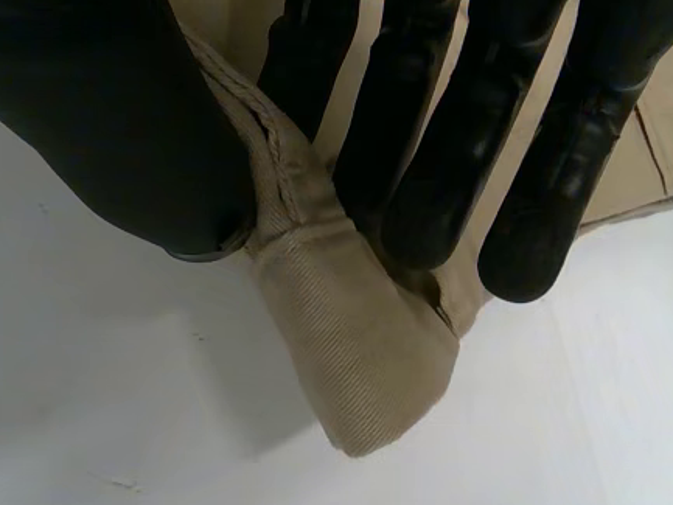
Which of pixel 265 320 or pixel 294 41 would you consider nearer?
pixel 294 41

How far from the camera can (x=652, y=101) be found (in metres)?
0.271

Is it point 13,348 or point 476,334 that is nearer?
point 13,348

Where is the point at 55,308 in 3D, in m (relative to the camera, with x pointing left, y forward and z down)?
(0.063, 0.136, 0.013)

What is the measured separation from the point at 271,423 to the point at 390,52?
0.096 m

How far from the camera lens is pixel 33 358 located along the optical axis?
0.132m

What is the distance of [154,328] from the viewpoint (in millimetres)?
148

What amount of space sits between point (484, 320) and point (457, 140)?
0.105 meters

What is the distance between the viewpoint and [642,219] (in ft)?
0.920

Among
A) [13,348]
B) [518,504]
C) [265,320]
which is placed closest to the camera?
[13,348]

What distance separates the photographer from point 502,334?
0.707ft

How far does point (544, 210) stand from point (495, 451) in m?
0.117

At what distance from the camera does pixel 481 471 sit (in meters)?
0.197

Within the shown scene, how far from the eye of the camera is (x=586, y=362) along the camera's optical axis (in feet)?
0.779

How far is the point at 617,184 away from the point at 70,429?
21.9 cm

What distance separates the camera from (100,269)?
143mm

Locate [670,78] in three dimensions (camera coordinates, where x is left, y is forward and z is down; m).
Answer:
(-0.151, 0.280, -0.078)

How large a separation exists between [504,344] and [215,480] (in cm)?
11.4

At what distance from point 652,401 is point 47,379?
23.6cm

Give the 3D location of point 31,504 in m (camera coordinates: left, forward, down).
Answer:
(0.065, 0.126, 0.054)

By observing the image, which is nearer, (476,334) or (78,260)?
(78,260)

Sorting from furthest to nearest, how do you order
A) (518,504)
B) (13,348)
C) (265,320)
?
1. (518,504)
2. (265,320)
3. (13,348)

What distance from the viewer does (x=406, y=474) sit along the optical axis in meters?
0.180
